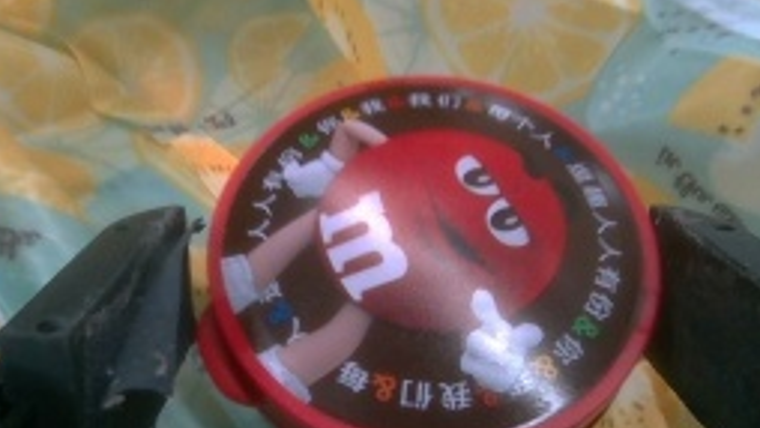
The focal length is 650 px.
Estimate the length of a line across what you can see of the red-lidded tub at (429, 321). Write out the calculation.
True size ~ 5.7 cm
Edge pixels: (267, 135), (584, 427)
Size in pixels = sqrt((584 - 267)**2 + (427 - 135)**2) = 431 px
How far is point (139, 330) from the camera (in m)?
0.077
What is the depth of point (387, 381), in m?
0.074
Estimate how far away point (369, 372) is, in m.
0.075
